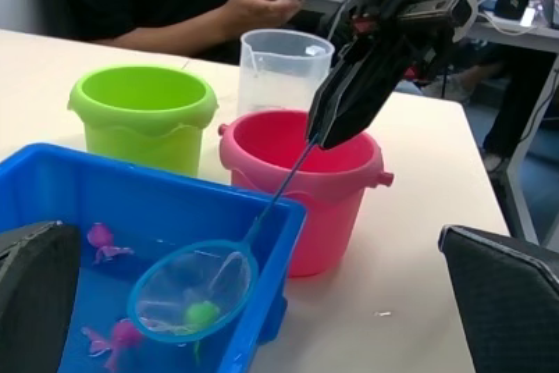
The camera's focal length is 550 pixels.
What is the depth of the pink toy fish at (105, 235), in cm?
40.9
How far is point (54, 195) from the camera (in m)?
0.387
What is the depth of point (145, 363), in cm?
31.2
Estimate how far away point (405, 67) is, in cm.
31.4
